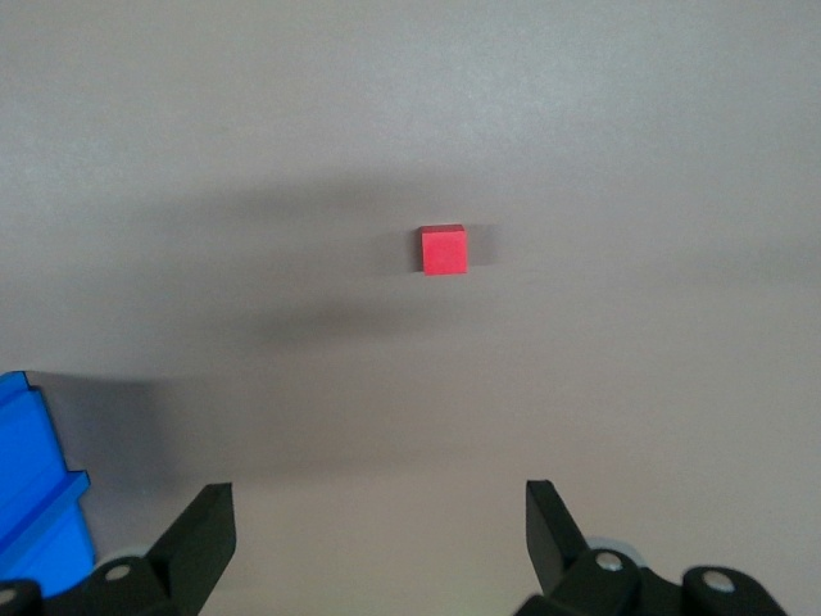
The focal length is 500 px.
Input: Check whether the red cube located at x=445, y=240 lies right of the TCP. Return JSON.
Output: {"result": true}
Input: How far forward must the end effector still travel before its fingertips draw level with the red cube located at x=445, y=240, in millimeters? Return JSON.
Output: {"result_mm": 249}
